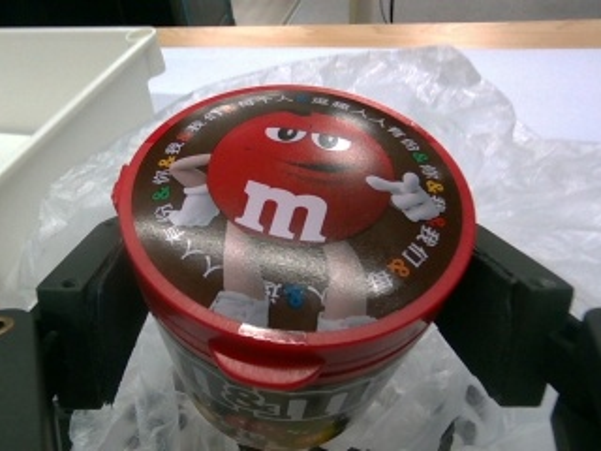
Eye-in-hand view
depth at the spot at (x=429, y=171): 8.6 cm
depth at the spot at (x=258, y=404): 7.3 cm
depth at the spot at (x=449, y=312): 9.2 cm
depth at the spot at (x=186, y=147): 8.3 cm
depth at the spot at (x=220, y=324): 6.0 cm
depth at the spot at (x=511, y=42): 40.2 cm
